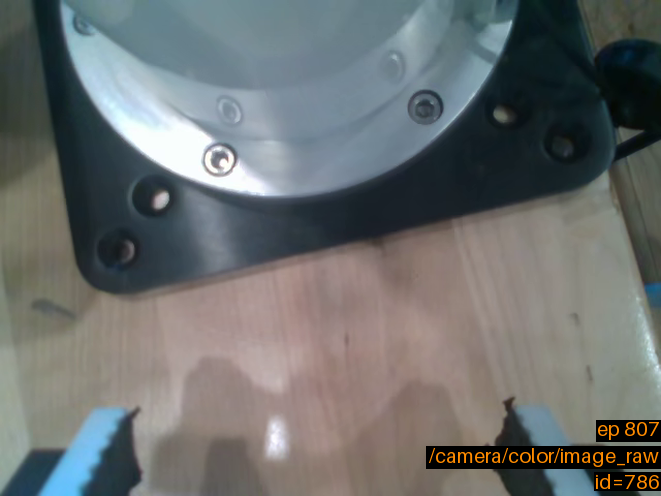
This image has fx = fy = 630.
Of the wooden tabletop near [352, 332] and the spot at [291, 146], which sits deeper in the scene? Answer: The wooden tabletop near [352, 332].
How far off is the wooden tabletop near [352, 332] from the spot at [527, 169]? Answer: 63mm.
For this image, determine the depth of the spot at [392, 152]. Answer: 152mm.
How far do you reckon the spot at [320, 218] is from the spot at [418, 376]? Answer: 49mm.
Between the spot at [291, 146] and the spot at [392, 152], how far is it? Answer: 26mm.
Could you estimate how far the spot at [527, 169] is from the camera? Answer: 166mm.
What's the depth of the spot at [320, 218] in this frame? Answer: 158mm.
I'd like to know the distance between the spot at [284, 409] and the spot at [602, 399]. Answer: 82mm.
